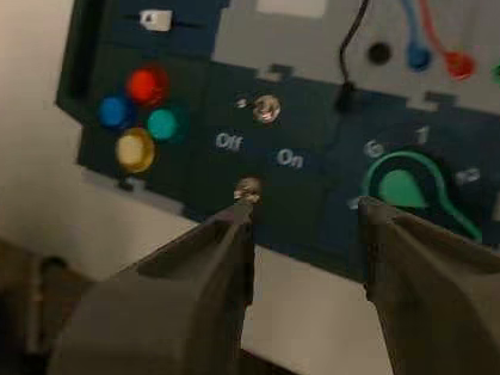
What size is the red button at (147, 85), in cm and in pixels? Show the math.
Actual size ≈ 2.8 cm
Edge pixels: (147, 66), (147, 105)
Apparent size = 105 - 66 = 39 px
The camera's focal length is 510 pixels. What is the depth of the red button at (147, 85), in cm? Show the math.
Distance from the camera = focal length * actual size / apparent size = 510 * 2.8 / 39 = 36.6 cm
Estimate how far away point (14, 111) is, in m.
0.570
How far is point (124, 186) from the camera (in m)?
0.374
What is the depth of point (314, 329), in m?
0.393
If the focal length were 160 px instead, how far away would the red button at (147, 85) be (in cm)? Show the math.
Distance from the camera = focal length * actual size / apparent size = 160 * 2.8 / 39 = 11.5 cm
